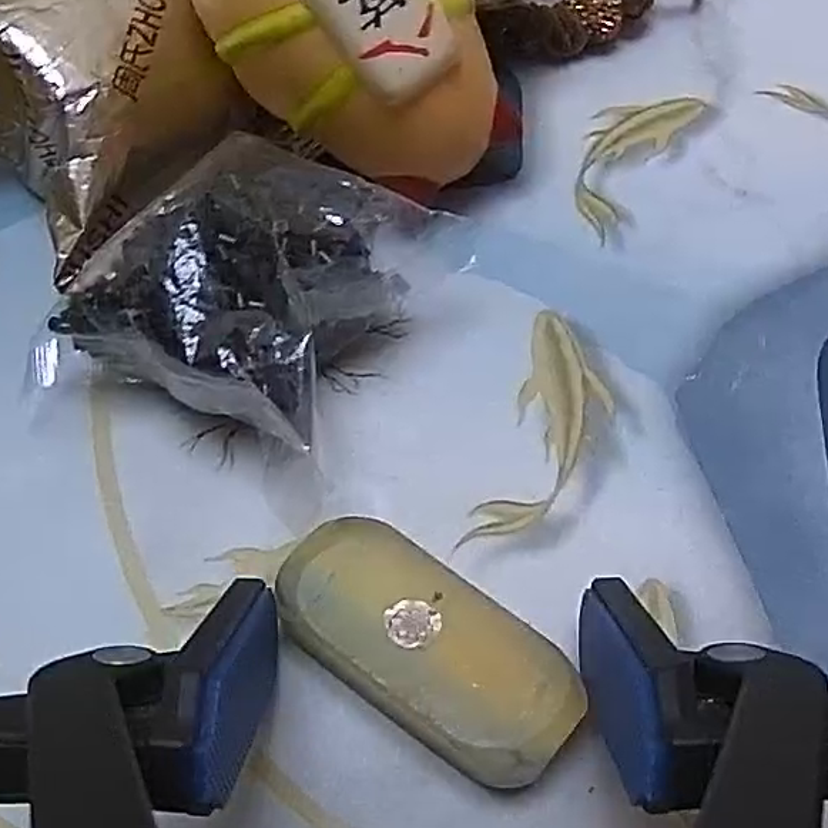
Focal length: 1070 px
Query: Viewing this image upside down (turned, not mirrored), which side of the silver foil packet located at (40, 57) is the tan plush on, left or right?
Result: left
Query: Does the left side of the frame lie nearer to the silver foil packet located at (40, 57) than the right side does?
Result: yes
